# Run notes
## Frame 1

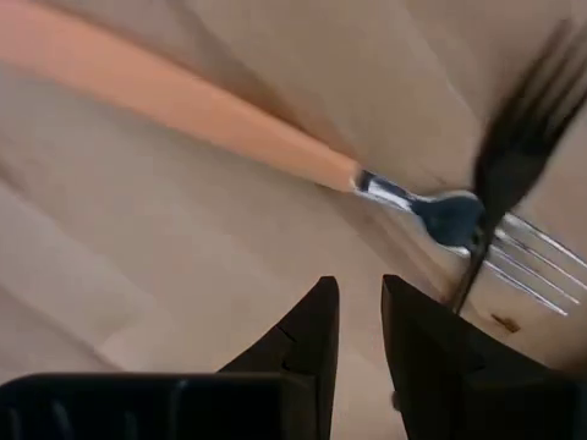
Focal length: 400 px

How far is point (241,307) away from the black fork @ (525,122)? 12.6 cm
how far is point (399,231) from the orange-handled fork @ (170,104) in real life 8.7 cm
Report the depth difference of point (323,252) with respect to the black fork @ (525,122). 3.1 cm
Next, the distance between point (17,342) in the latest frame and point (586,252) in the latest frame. 24.3 cm
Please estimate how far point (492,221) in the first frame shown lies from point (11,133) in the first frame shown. 16.6 cm
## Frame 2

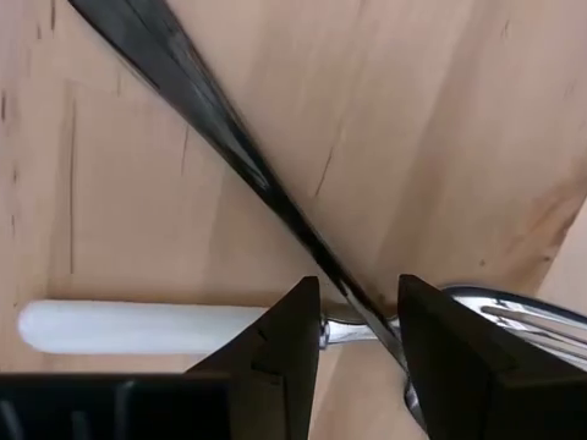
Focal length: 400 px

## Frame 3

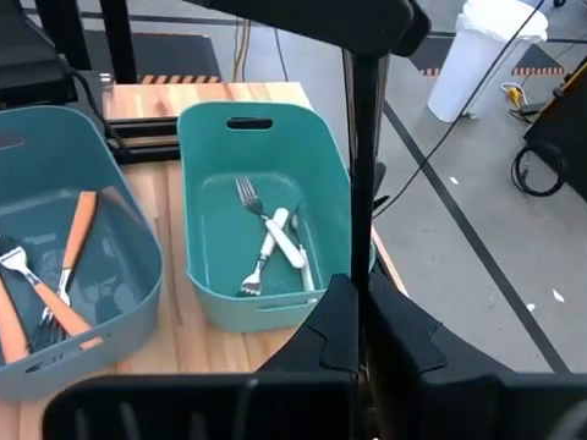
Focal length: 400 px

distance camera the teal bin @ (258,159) 57.8 cm
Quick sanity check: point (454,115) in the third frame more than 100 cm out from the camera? Yep
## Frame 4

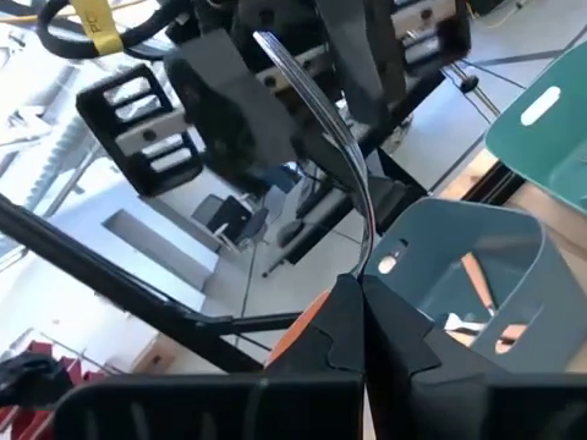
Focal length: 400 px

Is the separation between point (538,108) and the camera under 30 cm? Nope
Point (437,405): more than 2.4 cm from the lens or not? Yep
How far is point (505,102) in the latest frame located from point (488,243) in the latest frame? 251.9 cm
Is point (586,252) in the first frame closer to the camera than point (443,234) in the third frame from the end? Nope
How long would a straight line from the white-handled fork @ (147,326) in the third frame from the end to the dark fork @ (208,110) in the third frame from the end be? 6.3 cm
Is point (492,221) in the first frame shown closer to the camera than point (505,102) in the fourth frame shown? Yep
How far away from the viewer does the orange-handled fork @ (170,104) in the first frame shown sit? 11.9 cm
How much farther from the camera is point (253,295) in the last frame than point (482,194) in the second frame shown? 429.3 cm
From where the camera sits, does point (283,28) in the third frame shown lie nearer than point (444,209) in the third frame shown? Yep
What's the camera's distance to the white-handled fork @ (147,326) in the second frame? 11.4 cm
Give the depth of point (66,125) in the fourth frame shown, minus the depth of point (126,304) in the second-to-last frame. 362.4 cm
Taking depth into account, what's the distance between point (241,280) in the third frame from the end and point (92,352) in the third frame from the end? 4.9 cm
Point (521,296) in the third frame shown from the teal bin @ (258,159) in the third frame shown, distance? 149.7 cm
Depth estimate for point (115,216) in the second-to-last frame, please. 47.9 cm
